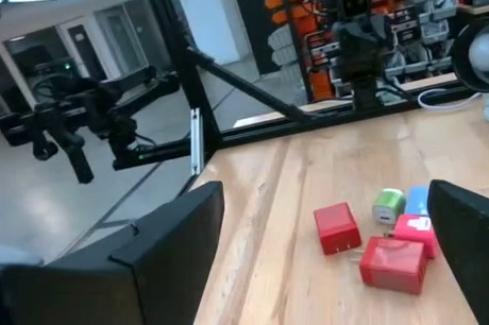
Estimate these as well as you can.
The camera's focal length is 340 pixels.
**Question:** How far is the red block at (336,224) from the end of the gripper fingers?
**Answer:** Roughly 299mm.

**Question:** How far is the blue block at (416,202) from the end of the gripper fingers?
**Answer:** Roughly 316mm.

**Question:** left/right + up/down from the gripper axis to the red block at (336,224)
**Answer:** Right 40mm and down 179mm.

